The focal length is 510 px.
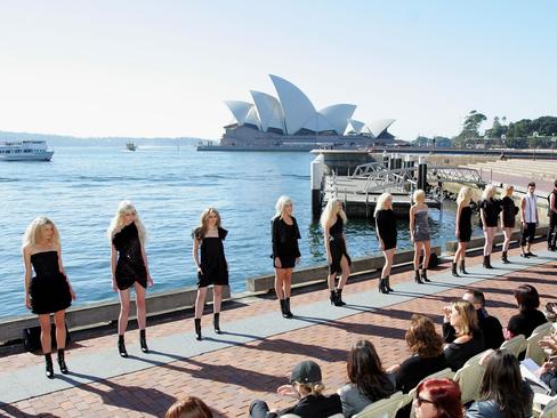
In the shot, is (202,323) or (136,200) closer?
(202,323)

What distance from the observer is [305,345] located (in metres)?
6.32

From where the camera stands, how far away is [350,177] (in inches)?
1776

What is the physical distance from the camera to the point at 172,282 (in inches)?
703

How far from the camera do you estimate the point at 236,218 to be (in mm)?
34288

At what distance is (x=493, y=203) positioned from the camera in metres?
9.64

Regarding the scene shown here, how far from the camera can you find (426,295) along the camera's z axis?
8.47m

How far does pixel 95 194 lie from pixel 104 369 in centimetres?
4684

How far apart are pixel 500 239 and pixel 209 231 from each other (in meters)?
9.44

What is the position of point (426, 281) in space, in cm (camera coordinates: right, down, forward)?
(276, 135, 933)

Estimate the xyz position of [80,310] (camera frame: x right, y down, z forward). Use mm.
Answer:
(-2633, 1349, 7009)

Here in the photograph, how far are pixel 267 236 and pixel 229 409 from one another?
74.0 ft

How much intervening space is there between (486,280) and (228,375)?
5.83m

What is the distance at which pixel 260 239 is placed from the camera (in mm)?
26540

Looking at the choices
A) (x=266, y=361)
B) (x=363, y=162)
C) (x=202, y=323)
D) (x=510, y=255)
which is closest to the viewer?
(x=266, y=361)

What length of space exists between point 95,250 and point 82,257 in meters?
1.48

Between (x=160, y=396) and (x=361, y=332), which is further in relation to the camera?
(x=361, y=332)

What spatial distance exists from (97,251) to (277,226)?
18450 mm

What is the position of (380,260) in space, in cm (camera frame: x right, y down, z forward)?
(214, 109, 1054)

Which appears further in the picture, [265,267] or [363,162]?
[363,162]

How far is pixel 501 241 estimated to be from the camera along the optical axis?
42.9ft

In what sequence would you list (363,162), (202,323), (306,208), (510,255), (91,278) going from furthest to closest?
(363,162)
(306,208)
(91,278)
(510,255)
(202,323)

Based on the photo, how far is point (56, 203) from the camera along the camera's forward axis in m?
42.3
